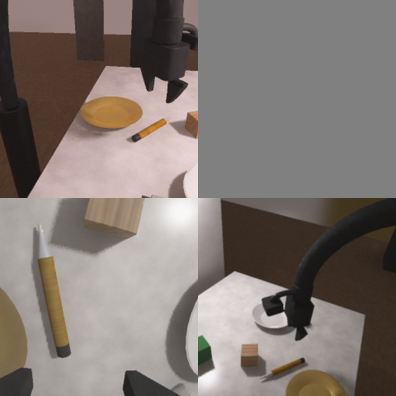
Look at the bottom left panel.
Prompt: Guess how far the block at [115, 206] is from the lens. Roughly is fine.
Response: 15 centimeters

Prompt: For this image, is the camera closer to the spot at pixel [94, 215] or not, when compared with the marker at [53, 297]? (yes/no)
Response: yes

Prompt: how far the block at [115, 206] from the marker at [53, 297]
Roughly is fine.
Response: 10 centimeters

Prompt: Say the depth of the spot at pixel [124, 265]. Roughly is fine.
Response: 20 centimeters

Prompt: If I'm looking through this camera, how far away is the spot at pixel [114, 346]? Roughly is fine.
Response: 22 centimeters

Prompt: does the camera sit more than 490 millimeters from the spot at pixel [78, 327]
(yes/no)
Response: no

